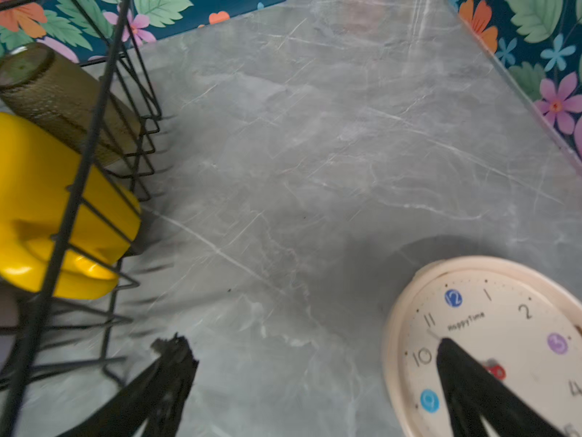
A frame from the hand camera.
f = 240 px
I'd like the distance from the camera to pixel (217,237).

about 23.6 cm

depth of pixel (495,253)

about 17.9 cm

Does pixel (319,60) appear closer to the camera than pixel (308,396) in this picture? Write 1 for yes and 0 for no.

0

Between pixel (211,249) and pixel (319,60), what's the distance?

about 24.5 cm

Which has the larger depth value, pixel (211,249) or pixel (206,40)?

pixel (206,40)

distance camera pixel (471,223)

about 19.2 cm

